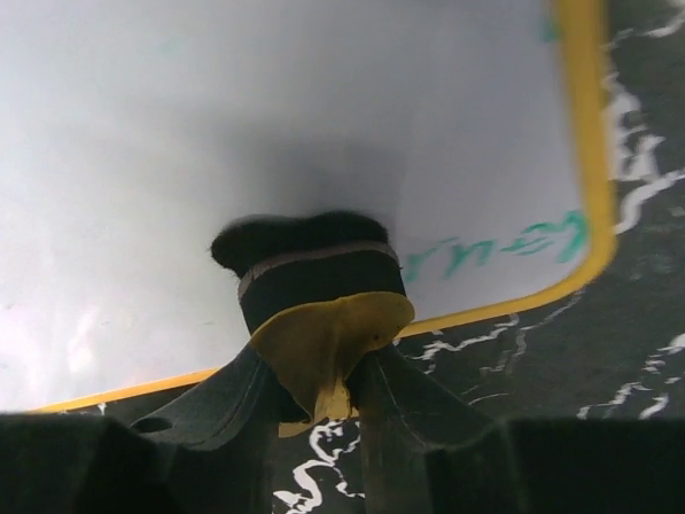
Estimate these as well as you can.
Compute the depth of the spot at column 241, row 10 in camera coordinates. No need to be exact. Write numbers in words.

One hundred fourteen millimetres

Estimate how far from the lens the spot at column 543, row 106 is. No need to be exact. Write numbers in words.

One hundred thirteen millimetres

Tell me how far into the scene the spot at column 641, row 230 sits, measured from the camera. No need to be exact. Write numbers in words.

One hundred twenty-four millimetres

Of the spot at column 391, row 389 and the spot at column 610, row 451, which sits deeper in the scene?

The spot at column 391, row 389

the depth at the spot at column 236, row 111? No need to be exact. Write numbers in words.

One hundred thirty millimetres

